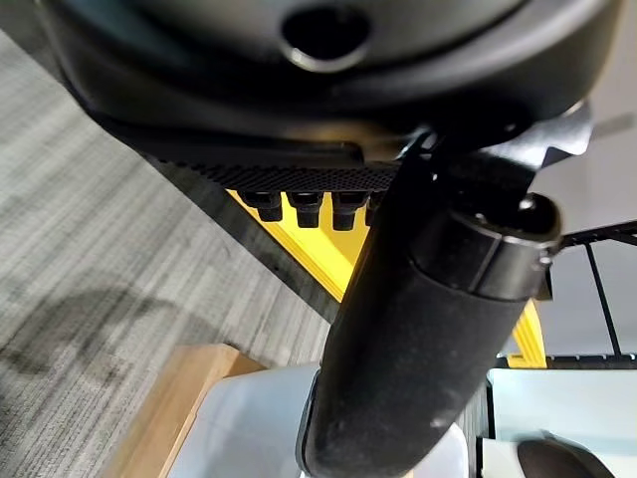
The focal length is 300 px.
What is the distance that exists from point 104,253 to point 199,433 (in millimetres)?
386

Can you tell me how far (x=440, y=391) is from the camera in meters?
0.073

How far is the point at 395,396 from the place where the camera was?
0.076 meters

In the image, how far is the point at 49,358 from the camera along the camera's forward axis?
1.581 feet

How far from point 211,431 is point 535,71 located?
18.78 inches

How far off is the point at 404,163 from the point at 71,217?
0.686 meters

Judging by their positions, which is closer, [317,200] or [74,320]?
[317,200]

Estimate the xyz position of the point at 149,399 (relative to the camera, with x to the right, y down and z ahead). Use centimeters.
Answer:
(-32.1, 26.2, 53.0)

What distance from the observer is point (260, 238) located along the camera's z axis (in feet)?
2.891

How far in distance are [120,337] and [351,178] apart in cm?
65.5

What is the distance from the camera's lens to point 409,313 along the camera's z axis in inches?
2.58

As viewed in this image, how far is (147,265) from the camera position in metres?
0.626

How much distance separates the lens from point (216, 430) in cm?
38.9

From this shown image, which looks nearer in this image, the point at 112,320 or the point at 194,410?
the point at 194,410

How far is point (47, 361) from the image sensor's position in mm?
479

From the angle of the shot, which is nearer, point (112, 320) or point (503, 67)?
point (503, 67)

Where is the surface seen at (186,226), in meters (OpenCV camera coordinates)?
(-0.344, -0.057, 0.710)

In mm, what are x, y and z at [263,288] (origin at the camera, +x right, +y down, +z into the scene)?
(-198, 107, 855)

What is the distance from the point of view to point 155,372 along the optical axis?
1.942 ft

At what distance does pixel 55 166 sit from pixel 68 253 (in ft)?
0.526

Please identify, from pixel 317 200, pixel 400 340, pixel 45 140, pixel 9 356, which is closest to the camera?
pixel 400 340

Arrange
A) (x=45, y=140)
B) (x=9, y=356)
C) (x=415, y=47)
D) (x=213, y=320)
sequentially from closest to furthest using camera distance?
(x=415, y=47)
(x=9, y=356)
(x=45, y=140)
(x=213, y=320)

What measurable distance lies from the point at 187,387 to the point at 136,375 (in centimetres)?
15.5
